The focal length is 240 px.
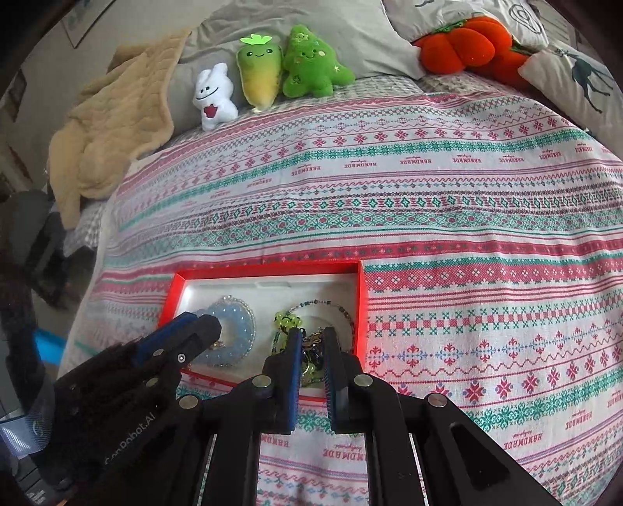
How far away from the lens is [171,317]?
20.2cm

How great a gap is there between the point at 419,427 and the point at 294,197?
266 mm

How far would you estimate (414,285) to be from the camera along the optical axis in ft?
0.638

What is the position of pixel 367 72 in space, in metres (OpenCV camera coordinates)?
(0.147, -0.538, 0.462)

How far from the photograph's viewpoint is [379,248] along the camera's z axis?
213mm

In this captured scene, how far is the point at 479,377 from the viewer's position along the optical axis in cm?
13.7

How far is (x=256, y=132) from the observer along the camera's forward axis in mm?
353

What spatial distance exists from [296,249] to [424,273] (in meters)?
0.125

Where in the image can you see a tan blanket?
(113, 129)

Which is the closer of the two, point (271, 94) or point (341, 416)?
point (341, 416)

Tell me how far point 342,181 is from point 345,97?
0.275 m

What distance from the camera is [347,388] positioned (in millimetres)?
76

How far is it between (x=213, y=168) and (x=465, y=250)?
0.396 meters

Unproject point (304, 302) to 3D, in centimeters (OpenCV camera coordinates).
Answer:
(-0.6, 2.1, 17.6)

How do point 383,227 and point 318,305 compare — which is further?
point 383,227

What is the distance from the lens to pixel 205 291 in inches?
8.32

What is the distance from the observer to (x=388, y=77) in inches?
18.25

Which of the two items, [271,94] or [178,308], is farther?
[271,94]
